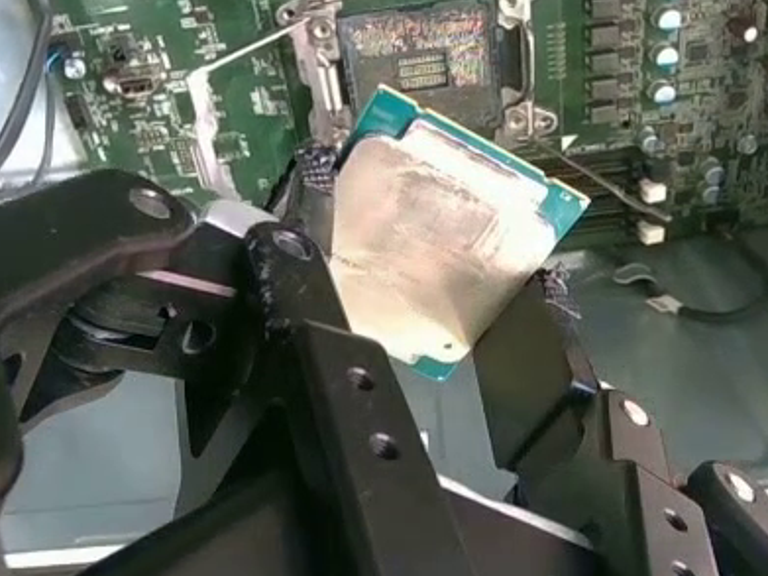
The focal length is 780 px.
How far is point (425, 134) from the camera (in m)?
0.135
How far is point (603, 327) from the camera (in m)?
0.312
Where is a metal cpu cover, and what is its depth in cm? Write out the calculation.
Location: (327, 57)
Edges: (296, 55), (533, 52)
Size in pixels = sqrt((533 - 296)**2 + (55 - 52)**2) = 237 px
Actual size ~ 8.9 cm
Distance from the camera = focal length * actual size / size in pixels = 780 * 8.9 / 237 = 29.3 cm
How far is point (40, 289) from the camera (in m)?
0.080
